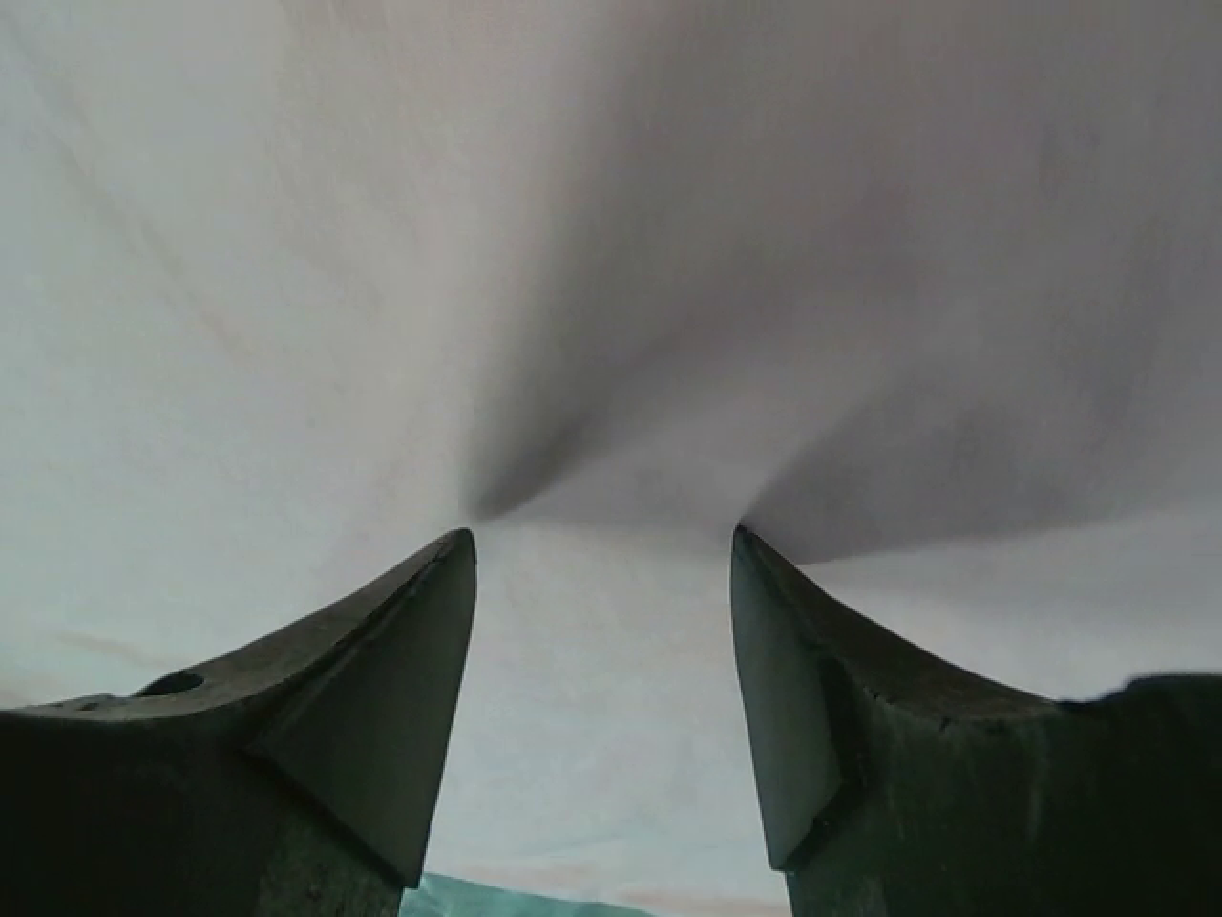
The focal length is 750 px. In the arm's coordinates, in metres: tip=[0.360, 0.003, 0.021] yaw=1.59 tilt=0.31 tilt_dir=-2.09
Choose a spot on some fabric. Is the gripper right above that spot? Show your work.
Fabric: pixel (596, 285)
Spot straight below the gripper: (610, 521)
Offset right in the picture ≈ 0.000 m
Offset up in the picture ≈ 0.054 m
Picture right, in the arm's axes = (cos(yaw), sin(yaw)) = (cos(1.59), sin(1.59)) = (-0.019, 1.000)
Picture up, in the arm's axes = (-sin(yaw), cos(yaw)) = (-1.000, -0.019)
Move = offset right × picture right + offset up × picture up = 0.000 × (-0.019, 1.000) + 0.054 × (-1.000, -0.019) = (-0.054, -0.001) m
Goal = tip + move = (0.360, 0.003) + (-0.054, -0.001) = (0.306, 0.002) m
Distance to move = √((-0.054)² + (-0.001)²) = 0.054 m
Lined up (within 0.02 m)? 0.054 ≥ 0.02, so no
